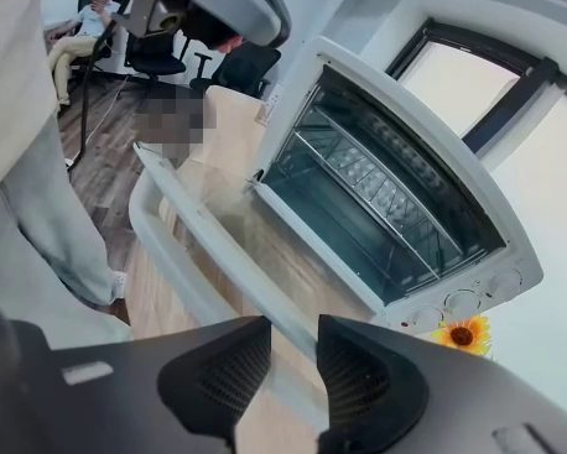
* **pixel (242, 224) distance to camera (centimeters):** 29.7
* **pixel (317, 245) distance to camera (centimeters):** 31.0
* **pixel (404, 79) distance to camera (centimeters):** 94.8
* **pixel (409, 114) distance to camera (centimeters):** 14.8
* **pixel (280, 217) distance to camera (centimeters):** 34.4
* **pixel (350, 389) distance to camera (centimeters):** 6.7
